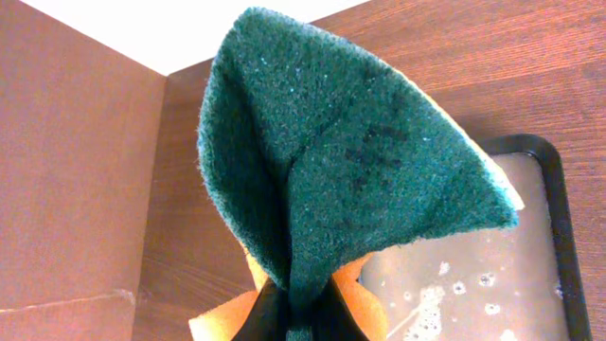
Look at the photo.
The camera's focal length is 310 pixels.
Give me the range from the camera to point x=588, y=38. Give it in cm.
27.6

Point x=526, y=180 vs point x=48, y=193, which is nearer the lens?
point x=526, y=180

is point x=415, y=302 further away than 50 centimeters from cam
no

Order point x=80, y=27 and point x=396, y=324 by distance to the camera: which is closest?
point x=396, y=324

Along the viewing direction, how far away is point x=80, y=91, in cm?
48.5

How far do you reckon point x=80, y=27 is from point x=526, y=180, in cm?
64.5

